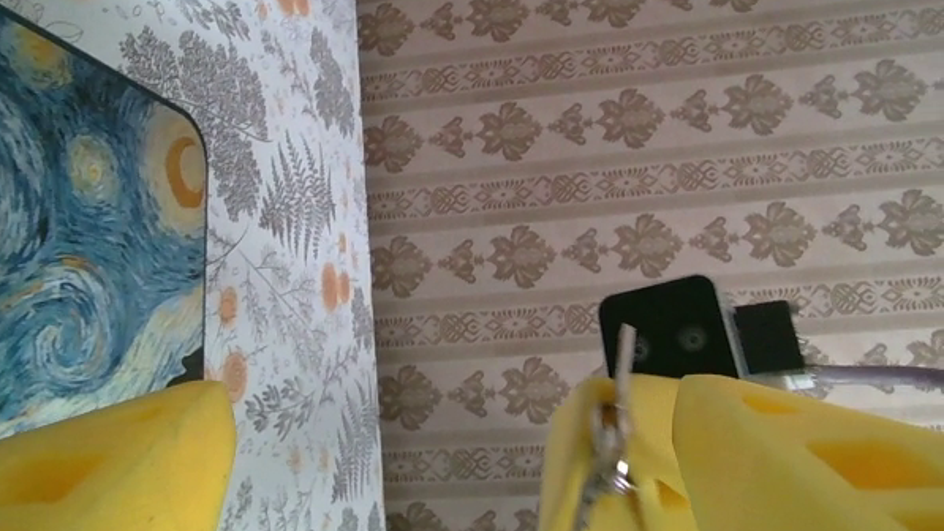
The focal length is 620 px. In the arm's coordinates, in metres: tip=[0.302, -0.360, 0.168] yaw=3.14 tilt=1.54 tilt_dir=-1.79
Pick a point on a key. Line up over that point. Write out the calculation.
Key: at (615, 406)
Where the gripper would land: (1, 445)
Offset right in the picture ≈ 0.019 m
Offset up in the picture ≈ 0.008 m
Picture right, in the arm's axes = (cos(yaw), sin(yaw)) = (cos(3.14), sin(3.14)) = (-1.000, 0.002)
Picture up, in the arm's axes = (-sin(yaw), cos(yaw)) = (-0.002, -1.000)
Move = offset right * picture right + offset up * picture up = 0.019 * (-1.000, 0.002) + 0.008 * (-0.002, -1.000) = (-0.019, -0.008) m
New position = tip + move = (0.302, -0.360) + (-0.019, -0.008) = (0.283, -0.368) m
Distance to move = sqrt((-0.019)^2 + (-0.008)^2) = 0.021 m
Lined up to begin with (within 0.02 m)? 0.021 >= 0.02, so no
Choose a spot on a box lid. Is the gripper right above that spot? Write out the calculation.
Box lid: at (43, 196)
Where the gripper would land: (1, 445)
Offset right in the picture ≈ -0.024 m (measured parallel to the ground, though from here the point appears right of the landing spot)
Offset up in the picture ≈ 0.036 m
Picture right, in the arm's axes = (cos(yaw), sin(yaw)) = (cos(3.14), sin(3.14)) = (-1.000, 0.002)
Picture up, in the arm's axes = (-sin(yaw), cos(yaw)) = (-0.002, -1.000)
Move = offset right * picture right + offset up * picture up = -0.024 * (-1.000, 0.002) + 0.036 * (-0.002, -1.000) = (0.024, -0.036) m
New position = tip + move = (0.302, -0.360) + (0.024, -0.036) = (0.326, -0.396) m
Distance to move = sqrt(0.024^2 + (-0.036)^2) = 0.043 m
Lined up (within 0.02 m)? 0.043 >= 0.02, so no
